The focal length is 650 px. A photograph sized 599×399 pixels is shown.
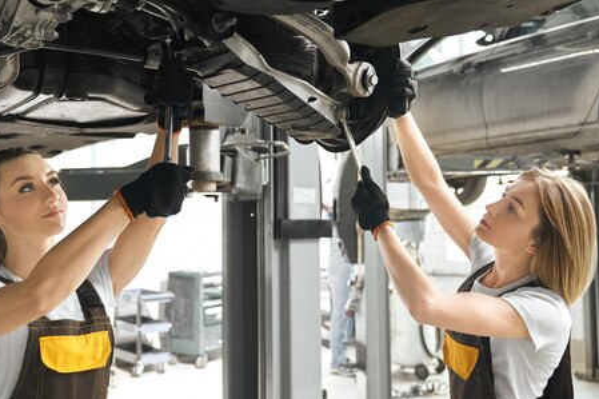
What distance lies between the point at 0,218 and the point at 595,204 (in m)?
5.19

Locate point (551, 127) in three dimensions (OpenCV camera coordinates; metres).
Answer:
(1.36, -0.39, 3.55)

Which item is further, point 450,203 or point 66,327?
point 450,203

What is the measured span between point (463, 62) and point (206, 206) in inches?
160

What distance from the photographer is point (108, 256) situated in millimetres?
1595

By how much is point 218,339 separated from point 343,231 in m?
2.62

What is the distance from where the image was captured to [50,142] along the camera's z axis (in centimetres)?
272

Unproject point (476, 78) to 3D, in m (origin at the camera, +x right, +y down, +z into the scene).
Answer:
(1.05, -0.72, 3.85)

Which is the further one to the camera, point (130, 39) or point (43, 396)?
point (130, 39)

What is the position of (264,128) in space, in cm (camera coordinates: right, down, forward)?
(-15, -31, 287)

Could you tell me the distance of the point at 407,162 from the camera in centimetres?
178

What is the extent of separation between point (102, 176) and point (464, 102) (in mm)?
2187

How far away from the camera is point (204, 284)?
573cm

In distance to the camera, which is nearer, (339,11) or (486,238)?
(339,11)

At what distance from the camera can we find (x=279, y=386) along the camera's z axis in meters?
2.85

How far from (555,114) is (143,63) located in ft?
8.33

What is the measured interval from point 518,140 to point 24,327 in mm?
3090

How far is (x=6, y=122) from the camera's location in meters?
1.92

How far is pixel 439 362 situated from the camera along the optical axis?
17.2 feet

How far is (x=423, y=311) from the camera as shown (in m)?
1.37

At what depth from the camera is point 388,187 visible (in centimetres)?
442

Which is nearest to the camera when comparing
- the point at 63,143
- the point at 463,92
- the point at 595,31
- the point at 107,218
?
the point at 107,218

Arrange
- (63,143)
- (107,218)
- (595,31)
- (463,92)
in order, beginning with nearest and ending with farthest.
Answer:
(107,218) → (63,143) → (595,31) → (463,92)
